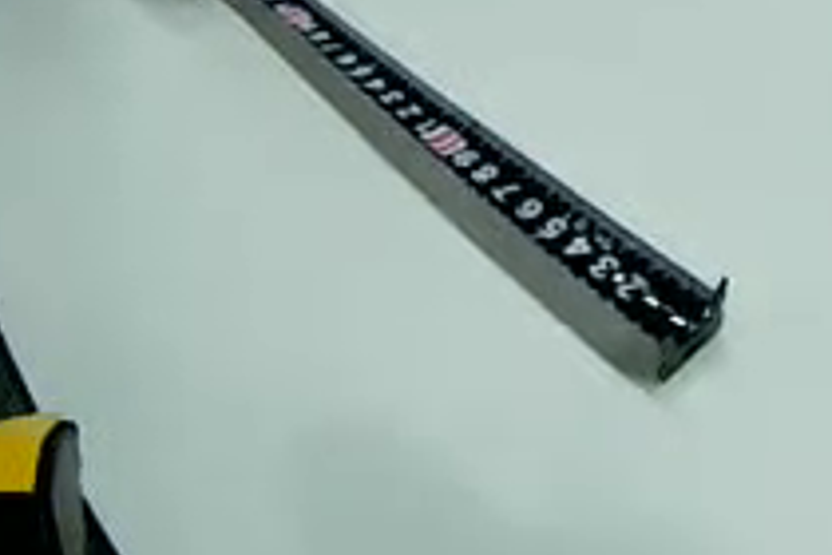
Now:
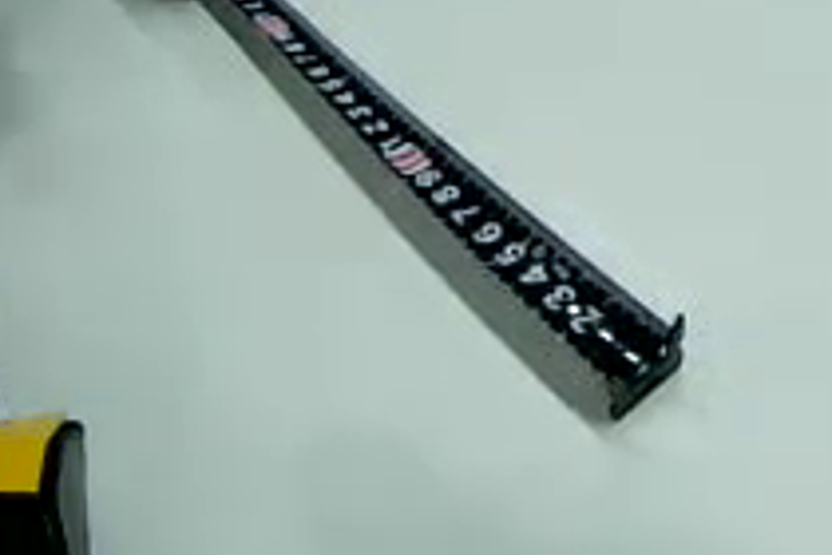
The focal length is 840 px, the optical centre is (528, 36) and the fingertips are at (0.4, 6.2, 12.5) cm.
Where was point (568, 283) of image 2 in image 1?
[611, 253]
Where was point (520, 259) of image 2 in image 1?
[563, 233]
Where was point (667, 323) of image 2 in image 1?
[710, 286]
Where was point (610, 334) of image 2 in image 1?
[655, 299]
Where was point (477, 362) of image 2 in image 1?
[518, 334]
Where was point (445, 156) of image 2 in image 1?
[481, 137]
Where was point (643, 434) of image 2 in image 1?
[687, 395]
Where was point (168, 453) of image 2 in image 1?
[186, 444]
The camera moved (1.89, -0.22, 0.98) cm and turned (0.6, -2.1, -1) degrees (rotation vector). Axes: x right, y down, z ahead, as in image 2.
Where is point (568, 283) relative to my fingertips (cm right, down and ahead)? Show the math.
In image 1: (611, 253)
Lens distortion: small
With the camera's turn undone = (611, 253) rotated by (-0.6, 2.1, 1) degrees = (639, 265)
Parallax in x = 639 - 568 = 71 px
Pixels from centre = 639 - 528 = 111 px
Depth = (focal length * move right - pixels from centre * move ahead) / parallax = (840 * 1.89 - 111 * 0.98) / 71 = (1587.6 - 108.78) / 71 = 1478.82 / 71 = 20.8 cm
Right of the camera: about 1.0 cm
Down from the camera: about 6.3 cm
Offset = (right, down, depth) - fingertips = (1.0, 6.3, 20.8) - (0.4, 6.2, 12.5) = (0.6, 0.1, 8.3) cm
Between the fingers? no
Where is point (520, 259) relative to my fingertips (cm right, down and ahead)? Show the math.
In image 1: (563, 233)
Lens distortion: small
With the camera's turn undone = (563, 233) rotated by (-0.6, 2.1, 1) degrees = (590, 244)
Parallax in x = 590 - 520 = 70 px
Pixels from centre = 590 - 528 = 62 px
Depth = (focal length * move right - pixels from centre * move ahead) / parallax = (840 * 1.89 - 62 * 0.98) / 70 = (1587.6 - 60.76) / 70 = 1526.84 / 70 = 21.8 cm
Right of the camera: about -0.2 cm
Down from the camera: about 6.0 cm
Offset = (right, down, depth) - fingertips = (-0.2, 6.0, 21.8) - (0.4, 6.2, 12.5) = (-0.6, -0.2, 9.3) cm
Between the fingers? no
